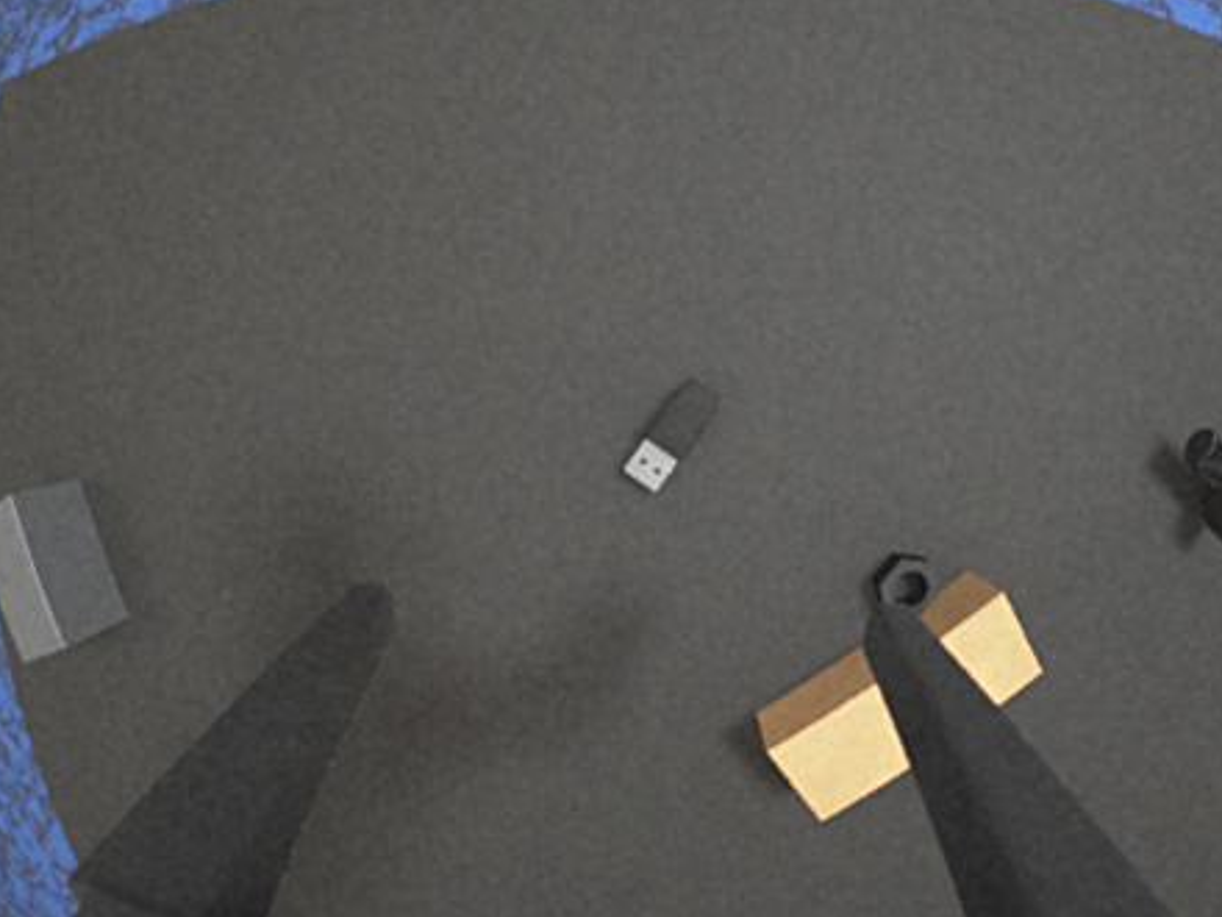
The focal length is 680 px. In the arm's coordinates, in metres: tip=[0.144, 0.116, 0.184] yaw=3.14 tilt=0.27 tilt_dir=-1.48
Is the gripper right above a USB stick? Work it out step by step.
USB stick: at (673, 432)
Spot straight below the gripper: (643, 504)
Offset right in the picture: about 0.008 m
Offset up in the picture: about 0.024 m
Picture right, in the arm's axes = (cos(yaw), sin(yaw)) = (cos(3.14), sin(3.14)) = (-1.000, 0.002)
Picture up, in the arm's axes = (-sin(yaw), cos(yaw)) = (-0.002, -1.000)
Move = offset right * picture right + offset up * picture up = 0.008 * (-1.000, 0.002) + 0.024 * (-0.002, -1.000) = (-0.008, -0.024) m
Goal = tip + move = (0.144, 0.116) + (-0.008, -0.024) = (0.136, 0.092) m
Distance to move = sqrt((-0.008)^2 + (-0.024)^2) = 0.025 m
Lined up (within 0.02 m)? 0.025 >= 0.02, so no
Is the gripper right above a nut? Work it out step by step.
Nut: at (923, 582)
Spot straight below the gripper: (643, 504)
Offset right in the picture: about 0.094 m
Offset up in the picture: about -0.023 m
Picture right, in the arm's axes = (cos(yaw), sin(yaw)) = (cos(3.14), sin(3.14)) = (-1.000, 0.002)
Picture up, in the arm's axes = (-sin(yaw), cos(yaw)) = (-0.002, -1.000)
Move = offset right * picture right + offset up * picture up = 0.094 * (-1.000, 0.002) + (-0.023) * (-0.002, -1.000) = (-0.094, 0.023) m
Goal = tip + move = (0.144, 0.116) + (-0.094, 0.023) = (0.050, 0.139) m
Distance to move = sqrt((-0.094)^2 + 0.023^2) = 0.097 m
Lined up (within 0.02 m)? 0.097 >= 0.02, so no
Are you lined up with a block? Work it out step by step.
Block: at (851, 721)
Spot straight below the gripper: (643, 504)
Offset right in the picture: about 0.067 m
Offset up in the picture: about -0.062 m
Picture right, in the arm's axes = (cos(yaw), sin(yaw)) = (cos(3.14), sin(3.14)) = (-1.000, 0.002)
Picture up, in the arm's axes = (-sin(yaw), cos(yaw)) = (-0.002, -1.000)
Move = offset right * picture right + offset up * picture up = 0.067 * (-1.000, 0.002) + (-0.062) * (-0.002, -1.000) = (-0.067, 0.062) m
Goal = tip + move = (0.144, 0.116) + (-0.067, 0.062) = (0.077, 0.178) m
Distance to move = sqrt((-0.067)^2 + 0.062^2) = 0.091 m
Lined up (within 0.02 m)? 0.091 >= 0.02, so no
